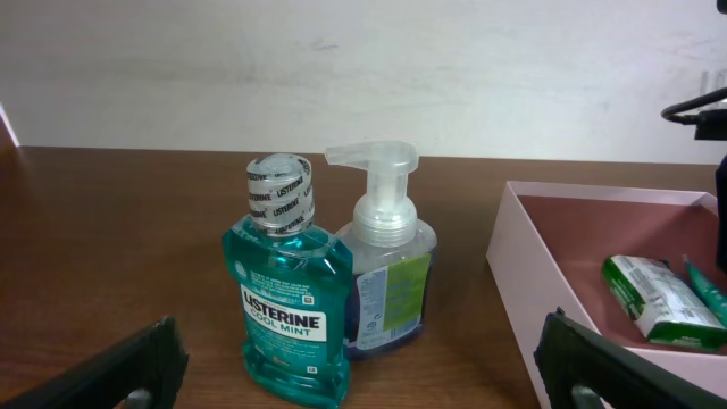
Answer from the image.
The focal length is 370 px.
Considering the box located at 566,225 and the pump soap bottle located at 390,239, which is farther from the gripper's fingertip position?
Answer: box
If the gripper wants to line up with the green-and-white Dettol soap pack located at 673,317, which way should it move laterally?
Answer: right
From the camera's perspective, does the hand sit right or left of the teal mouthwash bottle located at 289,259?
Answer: right
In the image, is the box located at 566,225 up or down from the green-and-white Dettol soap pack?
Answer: up
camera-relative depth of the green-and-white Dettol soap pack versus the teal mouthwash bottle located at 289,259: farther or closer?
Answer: farther
